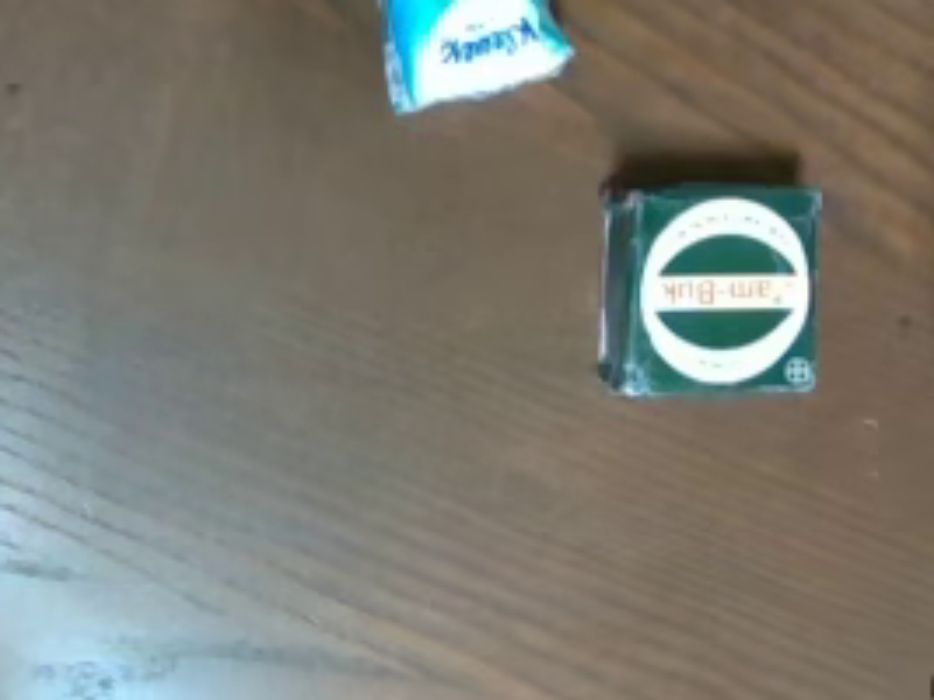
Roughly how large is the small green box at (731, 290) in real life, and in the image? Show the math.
Real span ≈ 6.6 cm
Edge pixels: (603, 290), (813, 290)
Span in pixels = 813 - 603 = 210 px
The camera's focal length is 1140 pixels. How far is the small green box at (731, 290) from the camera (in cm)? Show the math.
Depth = focal length × real span / span in pixels = 1140 × 6.6 / 210 = 35.8 cm
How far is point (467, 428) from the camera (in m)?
0.359
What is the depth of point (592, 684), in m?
0.372
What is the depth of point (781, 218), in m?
0.346
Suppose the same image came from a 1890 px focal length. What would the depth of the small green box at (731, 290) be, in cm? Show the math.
Depth = focal length × real span / span in pixels = 1890 × 6.6 / 210 = 59.4 cm
